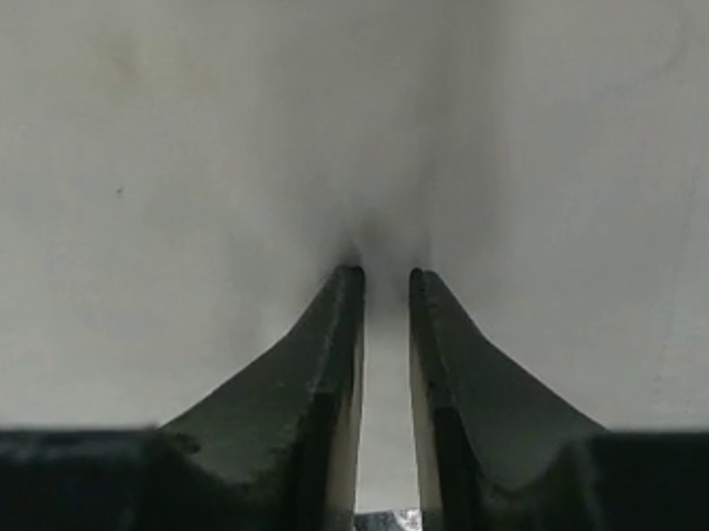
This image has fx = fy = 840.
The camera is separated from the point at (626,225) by 15.1 centimetres.
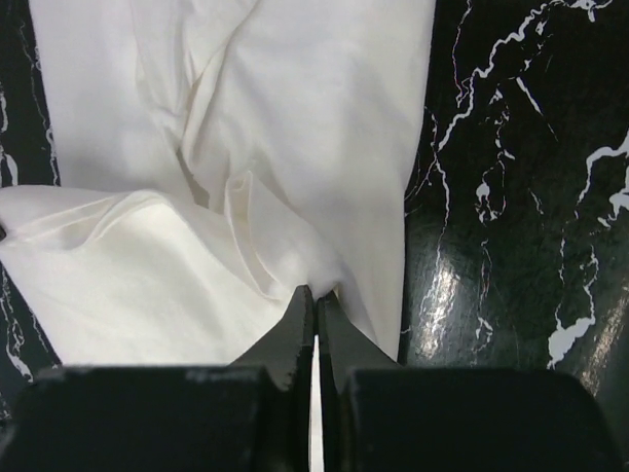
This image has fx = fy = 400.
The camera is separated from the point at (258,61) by 19.7 centimetres.
